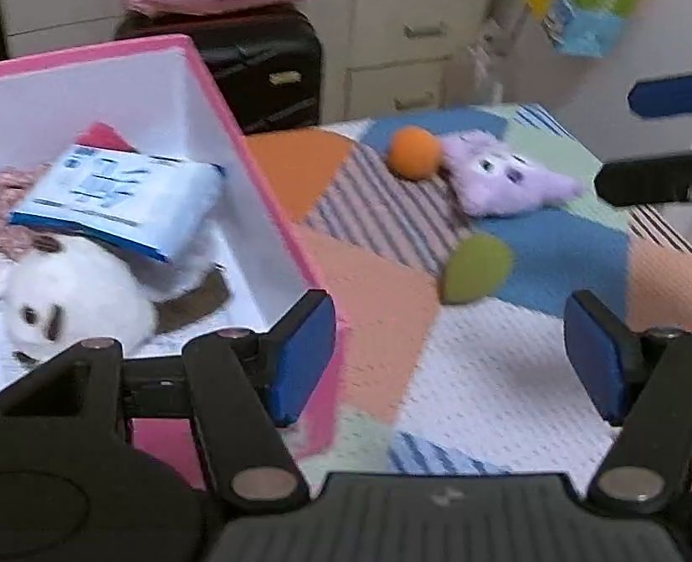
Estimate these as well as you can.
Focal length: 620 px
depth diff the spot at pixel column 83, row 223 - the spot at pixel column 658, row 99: 9.9 cm
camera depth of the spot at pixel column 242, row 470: 7.1 cm
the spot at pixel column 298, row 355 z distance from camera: 12.5 cm
